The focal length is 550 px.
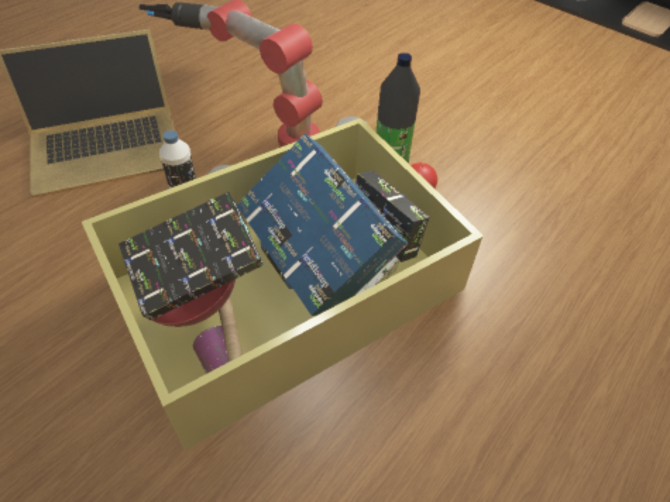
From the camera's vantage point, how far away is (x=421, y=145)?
55.33 inches

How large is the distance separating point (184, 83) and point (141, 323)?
78.7 centimetres

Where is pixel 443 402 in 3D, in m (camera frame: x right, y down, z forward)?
(0.190, 0.264, 0.974)

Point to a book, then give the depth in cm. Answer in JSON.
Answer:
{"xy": [189, 255], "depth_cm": 93.8}

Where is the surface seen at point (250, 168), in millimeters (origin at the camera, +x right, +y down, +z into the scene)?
(-171, -167, 1105)

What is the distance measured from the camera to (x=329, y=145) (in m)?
1.187

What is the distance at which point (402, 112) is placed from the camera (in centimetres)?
116.5

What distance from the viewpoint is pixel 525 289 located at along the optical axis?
112.9 cm

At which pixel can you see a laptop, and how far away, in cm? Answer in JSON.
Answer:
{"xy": [89, 109], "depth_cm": 138.5}

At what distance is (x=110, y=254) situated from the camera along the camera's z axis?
106.3 centimetres

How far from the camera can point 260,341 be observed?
1.036 metres

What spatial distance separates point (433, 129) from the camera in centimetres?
145.1

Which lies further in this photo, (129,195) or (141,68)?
(141,68)

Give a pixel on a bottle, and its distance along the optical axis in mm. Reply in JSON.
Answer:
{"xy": [398, 107], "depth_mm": 1156}

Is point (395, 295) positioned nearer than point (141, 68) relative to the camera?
Yes

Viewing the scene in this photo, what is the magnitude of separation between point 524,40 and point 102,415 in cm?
162.0

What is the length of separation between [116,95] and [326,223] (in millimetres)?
752

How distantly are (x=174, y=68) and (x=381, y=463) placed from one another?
1.240 meters

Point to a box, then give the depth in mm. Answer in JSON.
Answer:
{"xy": [319, 227], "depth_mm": 997}

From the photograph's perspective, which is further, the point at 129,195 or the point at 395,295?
the point at 129,195

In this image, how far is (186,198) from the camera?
42.04 inches
